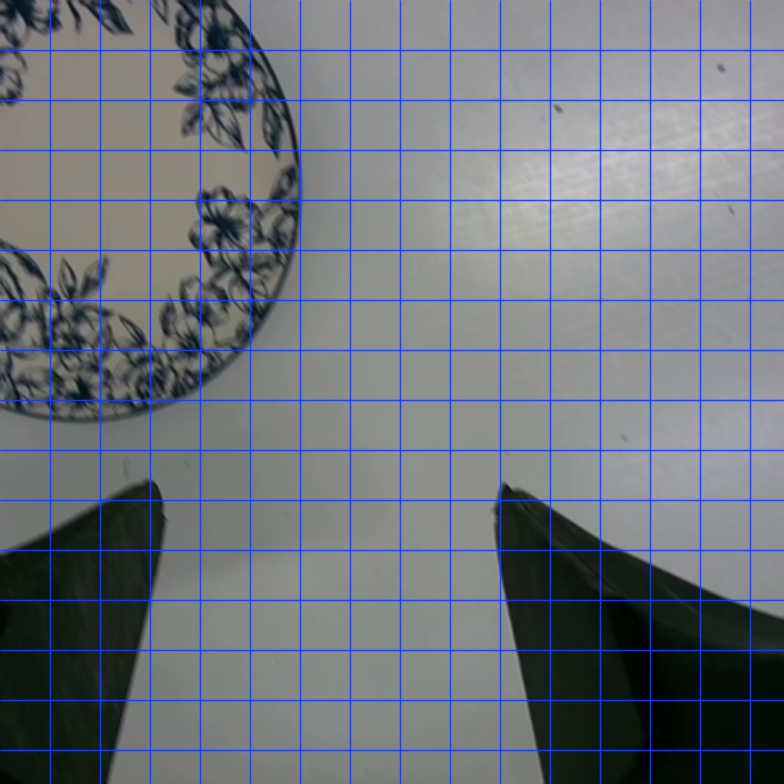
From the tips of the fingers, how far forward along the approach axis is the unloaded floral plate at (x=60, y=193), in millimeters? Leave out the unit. 207
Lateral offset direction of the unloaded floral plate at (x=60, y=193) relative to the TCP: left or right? left
